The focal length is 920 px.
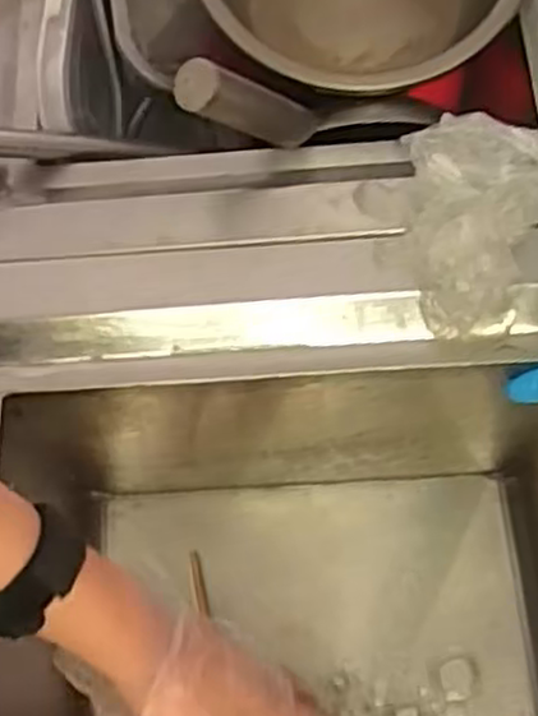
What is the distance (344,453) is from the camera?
28.82 inches

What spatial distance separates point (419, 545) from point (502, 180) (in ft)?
1.12

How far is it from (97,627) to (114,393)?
0.672 feet

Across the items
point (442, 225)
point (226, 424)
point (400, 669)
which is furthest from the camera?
point (400, 669)

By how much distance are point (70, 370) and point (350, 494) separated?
0.31m

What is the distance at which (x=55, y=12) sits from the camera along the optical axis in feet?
2.20

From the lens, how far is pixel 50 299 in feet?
1.90

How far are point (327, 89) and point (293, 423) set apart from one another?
0.783 feet

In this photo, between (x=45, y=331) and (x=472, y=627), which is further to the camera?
(x=472, y=627)

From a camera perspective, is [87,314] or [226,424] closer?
[87,314]

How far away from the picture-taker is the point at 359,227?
59.7 cm

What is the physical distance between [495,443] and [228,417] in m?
0.23

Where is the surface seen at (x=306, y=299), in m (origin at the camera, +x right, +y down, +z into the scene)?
(0.023, -0.037, 0.577)

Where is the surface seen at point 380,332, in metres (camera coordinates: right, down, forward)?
(0.070, -0.016, 0.575)

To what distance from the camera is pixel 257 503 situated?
2.589 ft

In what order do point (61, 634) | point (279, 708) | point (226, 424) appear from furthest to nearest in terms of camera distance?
point (226, 424), point (279, 708), point (61, 634)

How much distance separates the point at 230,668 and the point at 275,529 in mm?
335

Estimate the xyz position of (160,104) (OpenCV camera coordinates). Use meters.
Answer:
(-0.108, -0.253, 0.901)

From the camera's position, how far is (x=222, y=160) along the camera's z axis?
64.5 centimetres

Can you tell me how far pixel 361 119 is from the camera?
25.11 inches

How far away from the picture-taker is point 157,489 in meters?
0.78

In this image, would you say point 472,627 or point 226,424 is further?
point 472,627

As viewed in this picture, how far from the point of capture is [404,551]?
77.3 centimetres
